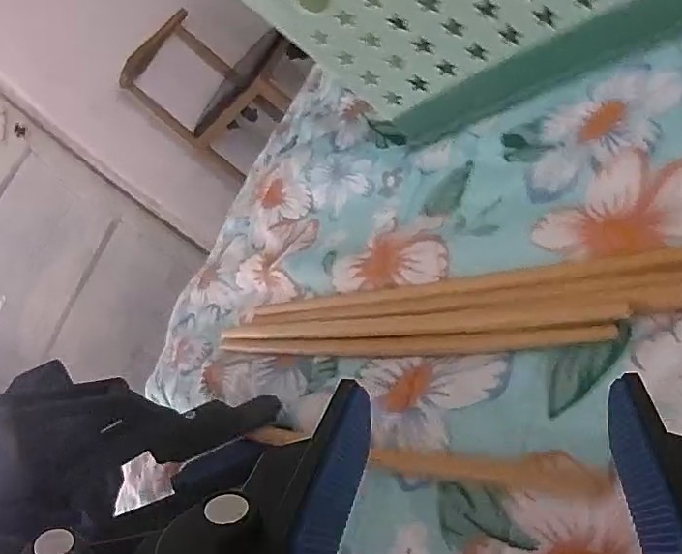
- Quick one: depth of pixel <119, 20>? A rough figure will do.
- It's about 171 centimetres away.
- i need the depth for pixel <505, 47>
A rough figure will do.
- Roughly 23 centimetres.
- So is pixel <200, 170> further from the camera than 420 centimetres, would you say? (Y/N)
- N
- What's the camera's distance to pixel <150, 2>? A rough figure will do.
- I'd say 177 centimetres.
